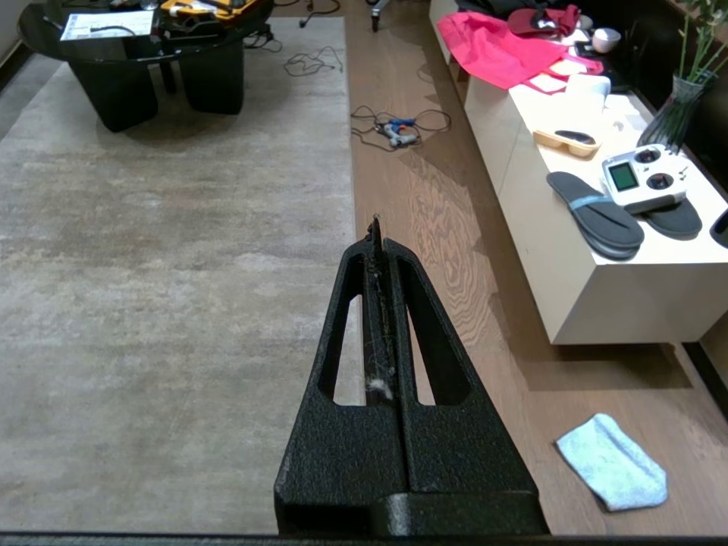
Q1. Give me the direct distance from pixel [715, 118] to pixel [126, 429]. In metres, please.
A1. approx. 1.65 m

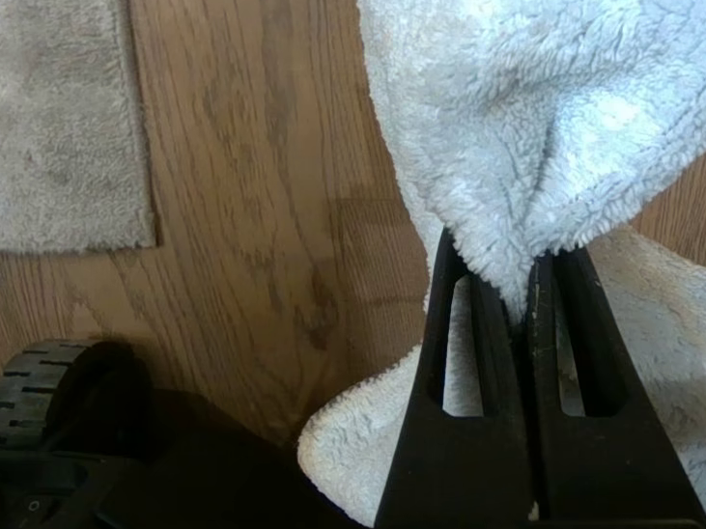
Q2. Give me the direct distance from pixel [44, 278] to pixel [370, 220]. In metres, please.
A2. approx. 0.29 m

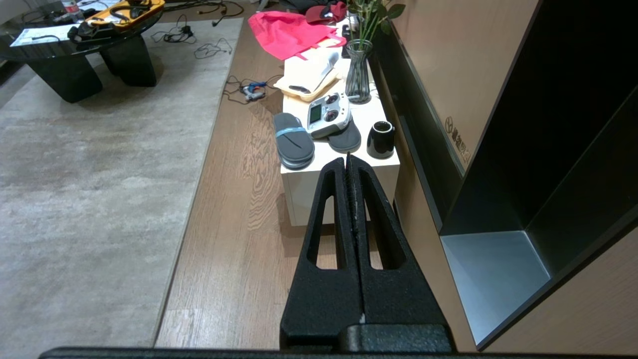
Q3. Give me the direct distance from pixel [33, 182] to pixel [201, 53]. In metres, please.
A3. approx. 1.39 m

